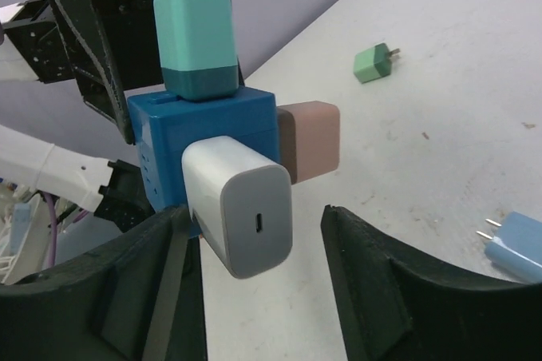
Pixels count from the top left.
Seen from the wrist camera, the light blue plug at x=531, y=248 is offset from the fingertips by 20 cm right.
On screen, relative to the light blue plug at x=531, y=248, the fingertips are higher.
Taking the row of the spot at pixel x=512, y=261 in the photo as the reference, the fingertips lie above it.
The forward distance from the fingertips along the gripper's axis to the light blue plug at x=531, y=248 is 3 cm.
